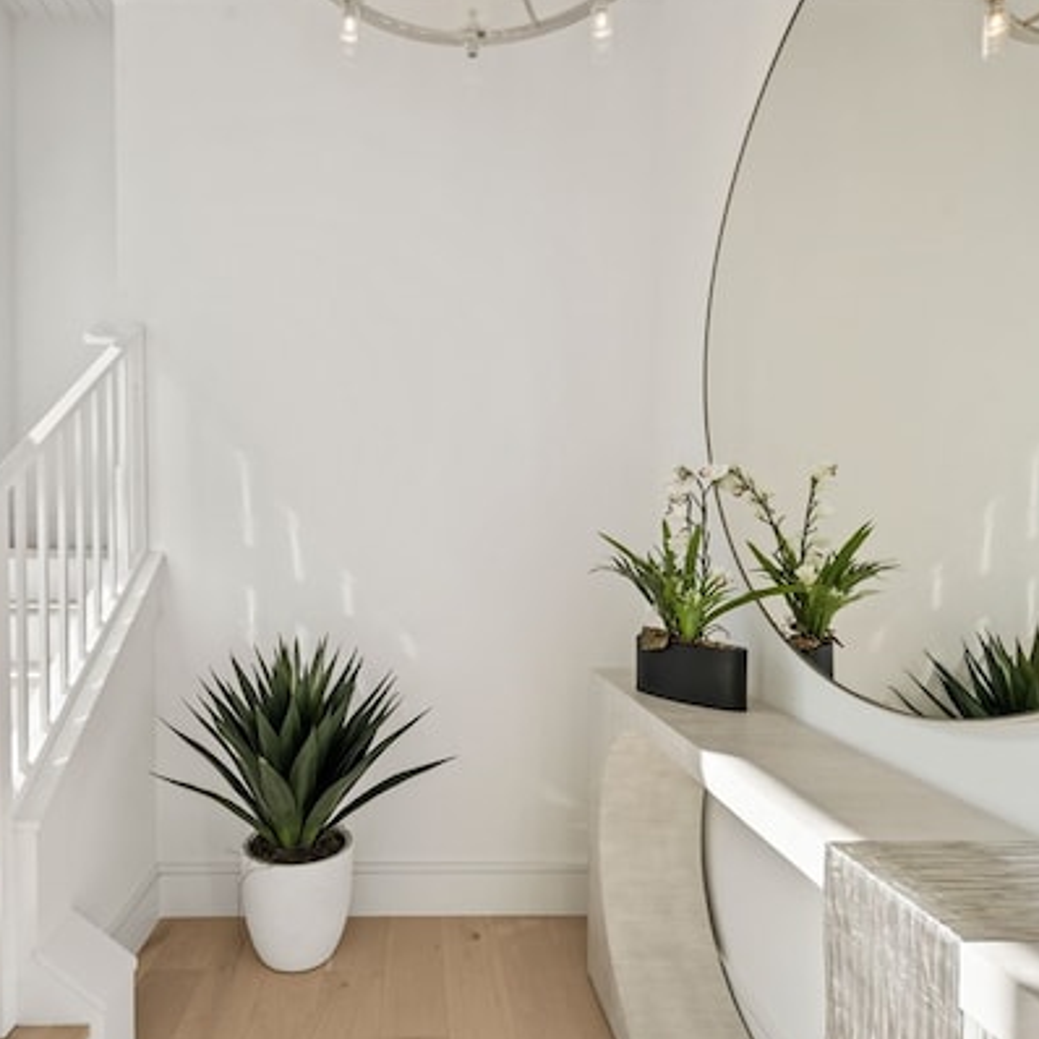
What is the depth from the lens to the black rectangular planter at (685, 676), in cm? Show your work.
Opposite edges: (635, 676), (747, 676)
Physical size across the line of sight ≈ 24.8 cm
Size in the image = 747 - 635 = 112 px
Focal length ≈ 740 px
Distance = focal length * physical size / size in the image = 740 * 24.8 / 112 = 163.9 cm
